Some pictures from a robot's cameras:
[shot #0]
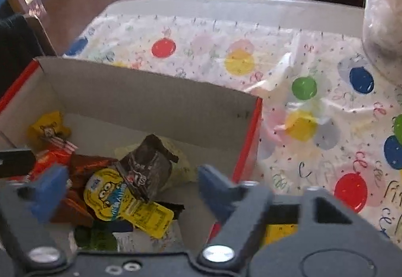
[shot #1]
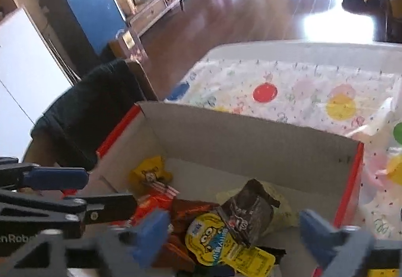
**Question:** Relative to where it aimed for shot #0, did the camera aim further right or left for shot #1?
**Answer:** left

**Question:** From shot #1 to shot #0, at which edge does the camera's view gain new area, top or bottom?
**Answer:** bottom

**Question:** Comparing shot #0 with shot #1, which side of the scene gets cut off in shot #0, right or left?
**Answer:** left

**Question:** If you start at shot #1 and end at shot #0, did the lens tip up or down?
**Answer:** down

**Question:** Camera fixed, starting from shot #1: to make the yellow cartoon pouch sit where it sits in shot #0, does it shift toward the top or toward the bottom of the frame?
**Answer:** toward the top

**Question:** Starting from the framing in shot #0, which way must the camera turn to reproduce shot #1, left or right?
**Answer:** left

